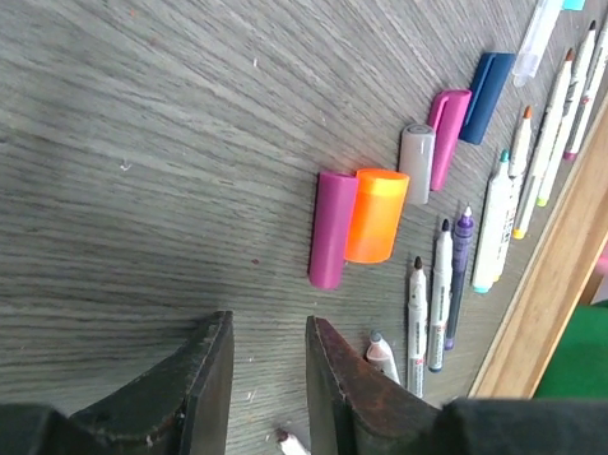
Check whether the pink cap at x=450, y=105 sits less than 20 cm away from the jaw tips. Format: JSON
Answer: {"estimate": true}
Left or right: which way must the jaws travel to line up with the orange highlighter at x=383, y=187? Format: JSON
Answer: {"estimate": "right"}
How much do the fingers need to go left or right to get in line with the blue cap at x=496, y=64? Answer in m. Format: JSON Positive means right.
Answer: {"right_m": 0.099}
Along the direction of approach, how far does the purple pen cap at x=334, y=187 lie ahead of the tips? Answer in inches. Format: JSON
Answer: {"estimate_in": 1.4}
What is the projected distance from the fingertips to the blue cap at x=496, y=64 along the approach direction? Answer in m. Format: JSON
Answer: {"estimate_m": 0.125}
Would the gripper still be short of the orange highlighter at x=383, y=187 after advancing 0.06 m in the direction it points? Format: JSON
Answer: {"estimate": false}
